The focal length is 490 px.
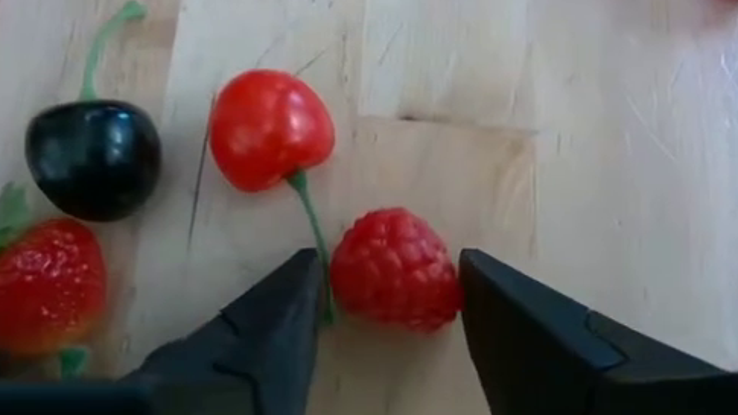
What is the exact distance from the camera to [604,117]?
0.124 m

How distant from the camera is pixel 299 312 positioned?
0.258ft

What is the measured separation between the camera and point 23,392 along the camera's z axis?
1.37 inches

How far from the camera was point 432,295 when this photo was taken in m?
0.099

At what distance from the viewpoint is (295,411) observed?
0.080 metres

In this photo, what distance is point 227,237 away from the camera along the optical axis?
110mm

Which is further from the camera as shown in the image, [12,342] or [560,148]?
[560,148]

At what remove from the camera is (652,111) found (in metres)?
0.126

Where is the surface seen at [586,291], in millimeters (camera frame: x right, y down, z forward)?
(50, 19, 115)

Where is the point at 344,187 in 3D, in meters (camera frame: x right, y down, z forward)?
(-0.006, -0.005, 0.114)

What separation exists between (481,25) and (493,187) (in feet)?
0.139

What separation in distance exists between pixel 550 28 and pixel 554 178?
40 millimetres

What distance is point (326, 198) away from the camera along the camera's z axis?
0.372 feet

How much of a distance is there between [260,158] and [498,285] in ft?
0.169

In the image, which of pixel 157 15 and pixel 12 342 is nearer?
pixel 12 342

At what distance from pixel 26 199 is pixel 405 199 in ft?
0.274

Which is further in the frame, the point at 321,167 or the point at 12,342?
the point at 321,167

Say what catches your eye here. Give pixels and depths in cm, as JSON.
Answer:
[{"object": "red bumpy raspberry", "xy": [394, 271], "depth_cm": 9.8}, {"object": "green stem", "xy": [306, 207], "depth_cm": 11.2}, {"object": "glossy black cherry", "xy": [96, 158], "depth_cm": 9.2}]
